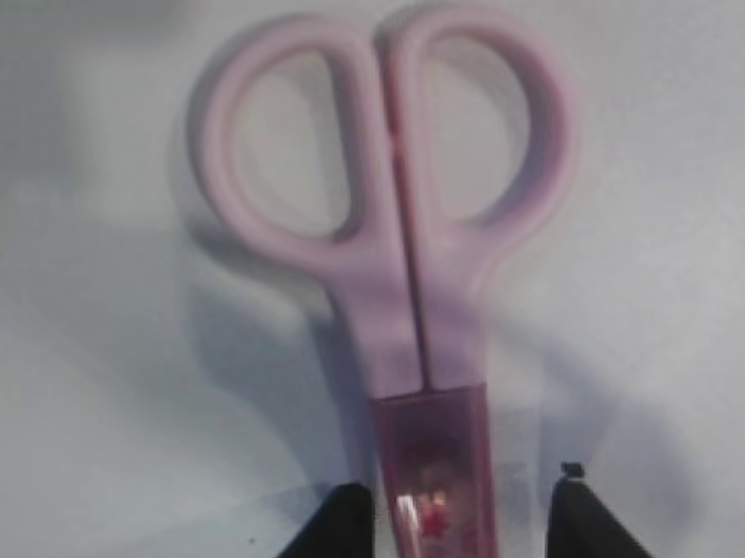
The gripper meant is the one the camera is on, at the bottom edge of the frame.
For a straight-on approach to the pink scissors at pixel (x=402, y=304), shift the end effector 9 millimetres to the left and 38 millimetres up.
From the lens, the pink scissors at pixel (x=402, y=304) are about 111 millimetres away.
